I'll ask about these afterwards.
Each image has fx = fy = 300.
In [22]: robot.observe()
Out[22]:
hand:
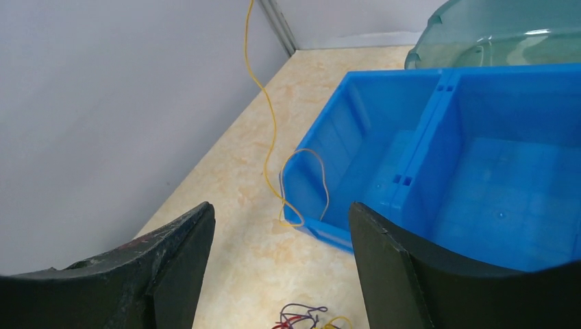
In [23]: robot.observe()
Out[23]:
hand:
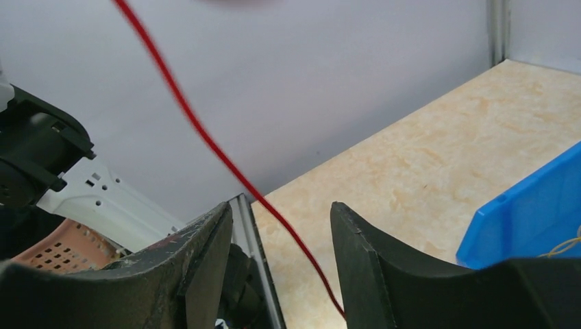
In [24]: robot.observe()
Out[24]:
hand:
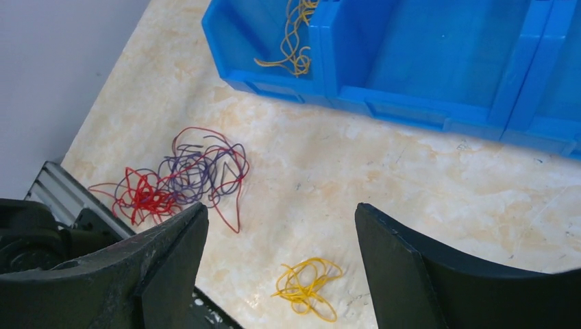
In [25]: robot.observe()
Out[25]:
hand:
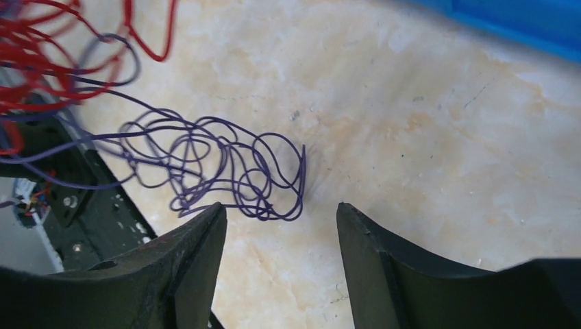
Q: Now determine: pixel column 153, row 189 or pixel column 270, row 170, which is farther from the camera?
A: pixel column 153, row 189
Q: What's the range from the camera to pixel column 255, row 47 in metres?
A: 0.245
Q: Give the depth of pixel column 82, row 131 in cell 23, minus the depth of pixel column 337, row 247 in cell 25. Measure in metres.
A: 0.134
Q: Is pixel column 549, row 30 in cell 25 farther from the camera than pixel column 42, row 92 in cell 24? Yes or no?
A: no
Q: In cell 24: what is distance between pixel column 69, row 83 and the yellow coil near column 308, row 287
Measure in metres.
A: 0.628
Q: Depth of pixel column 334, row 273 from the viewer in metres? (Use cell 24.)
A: 0.297
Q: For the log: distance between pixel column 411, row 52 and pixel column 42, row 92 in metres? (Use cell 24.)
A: 0.663
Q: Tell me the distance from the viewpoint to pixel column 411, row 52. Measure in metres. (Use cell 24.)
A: 0.325
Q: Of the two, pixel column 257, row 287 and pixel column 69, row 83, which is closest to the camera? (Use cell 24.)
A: pixel column 257, row 287
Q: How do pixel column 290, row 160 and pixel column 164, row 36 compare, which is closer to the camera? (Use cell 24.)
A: pixel column 290, row 160
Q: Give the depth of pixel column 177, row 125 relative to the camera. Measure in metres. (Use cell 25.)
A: 0.277
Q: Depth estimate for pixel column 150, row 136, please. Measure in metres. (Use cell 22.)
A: 0.671
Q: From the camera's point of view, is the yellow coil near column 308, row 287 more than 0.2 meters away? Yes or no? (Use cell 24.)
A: yes
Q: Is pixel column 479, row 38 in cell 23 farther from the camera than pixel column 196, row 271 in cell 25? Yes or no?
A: yes
